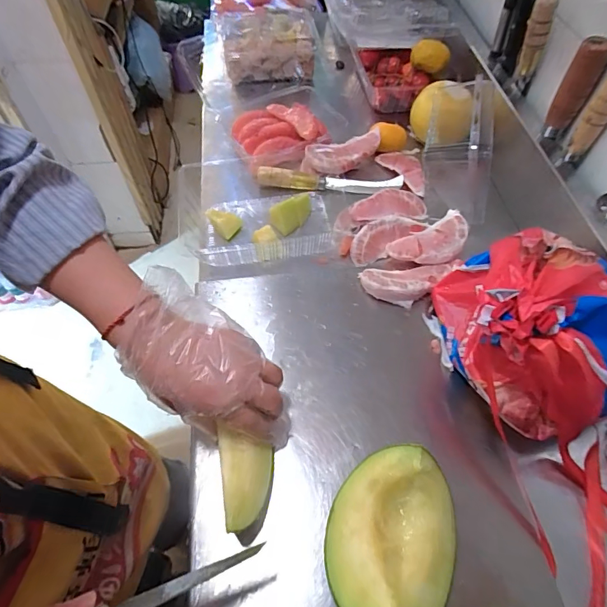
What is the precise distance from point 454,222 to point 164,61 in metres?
1.80

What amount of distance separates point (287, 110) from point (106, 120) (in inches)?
30.57

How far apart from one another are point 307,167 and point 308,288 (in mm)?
210

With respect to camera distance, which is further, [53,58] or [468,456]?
[53,58]

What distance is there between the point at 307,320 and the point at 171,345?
189 millimetres

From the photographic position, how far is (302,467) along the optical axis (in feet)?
1.32

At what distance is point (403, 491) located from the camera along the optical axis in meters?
0.35

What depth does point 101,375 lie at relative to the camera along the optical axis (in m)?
1.34

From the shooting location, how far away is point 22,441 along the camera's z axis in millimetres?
417

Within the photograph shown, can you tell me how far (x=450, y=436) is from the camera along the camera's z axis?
0.42 metres

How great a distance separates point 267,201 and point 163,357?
326 mm

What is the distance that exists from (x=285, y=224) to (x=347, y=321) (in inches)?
6.26

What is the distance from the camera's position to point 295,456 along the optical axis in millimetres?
407

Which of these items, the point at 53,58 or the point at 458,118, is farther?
the point at 53,58

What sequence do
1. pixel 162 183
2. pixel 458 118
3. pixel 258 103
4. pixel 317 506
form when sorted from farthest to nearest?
1. pixel 162 183
2. pixel 258 103
3. pixel 458 118
4. pixel 317 506

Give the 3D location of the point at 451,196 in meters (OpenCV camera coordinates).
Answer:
(0.212, -0.153, 0.612)

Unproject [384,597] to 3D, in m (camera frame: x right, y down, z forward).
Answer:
(0.054, 0.197, 0.286)

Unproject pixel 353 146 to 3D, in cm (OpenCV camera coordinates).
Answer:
(7.2, -22.6, 61.6)

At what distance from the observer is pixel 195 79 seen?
0.67 m

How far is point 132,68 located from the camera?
154.8 centimetres

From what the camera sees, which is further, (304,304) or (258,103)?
(258,103)

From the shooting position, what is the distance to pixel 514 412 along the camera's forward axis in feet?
1.21

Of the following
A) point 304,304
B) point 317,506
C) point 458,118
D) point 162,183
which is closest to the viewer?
point 317,506
